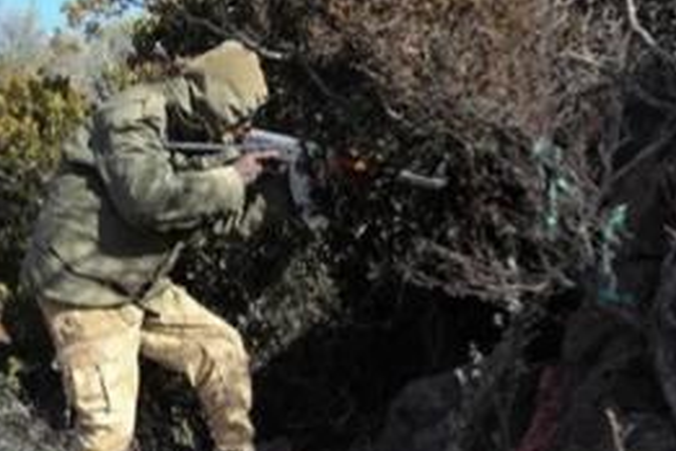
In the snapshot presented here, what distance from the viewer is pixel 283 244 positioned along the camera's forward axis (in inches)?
288

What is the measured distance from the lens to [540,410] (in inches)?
207

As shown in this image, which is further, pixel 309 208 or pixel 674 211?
pixel 309 208

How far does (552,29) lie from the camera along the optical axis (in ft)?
19.4

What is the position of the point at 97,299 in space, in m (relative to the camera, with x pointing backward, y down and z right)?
(-5.49, 0.28, -0.92)

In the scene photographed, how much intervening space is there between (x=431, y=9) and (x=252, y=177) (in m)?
1.13

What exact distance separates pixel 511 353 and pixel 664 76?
1.16 m

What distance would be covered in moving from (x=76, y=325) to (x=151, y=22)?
9.26 ft

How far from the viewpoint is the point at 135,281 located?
5.53m

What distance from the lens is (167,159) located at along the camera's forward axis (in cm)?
544

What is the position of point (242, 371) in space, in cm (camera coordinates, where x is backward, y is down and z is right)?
(-581, 59, -38)

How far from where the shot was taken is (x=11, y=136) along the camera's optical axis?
7705mm

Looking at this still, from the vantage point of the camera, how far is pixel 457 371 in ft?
20.3

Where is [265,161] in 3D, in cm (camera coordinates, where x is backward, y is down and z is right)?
(-594, -26, -30)

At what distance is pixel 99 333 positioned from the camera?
5519mm

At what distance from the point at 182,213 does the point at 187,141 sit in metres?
0.49

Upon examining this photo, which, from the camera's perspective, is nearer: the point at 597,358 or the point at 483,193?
the point at 597,358

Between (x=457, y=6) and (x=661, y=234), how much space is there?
1.62 metres

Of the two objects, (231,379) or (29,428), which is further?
(29,428)

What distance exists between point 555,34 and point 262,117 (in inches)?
68.1

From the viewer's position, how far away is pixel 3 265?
7.74m
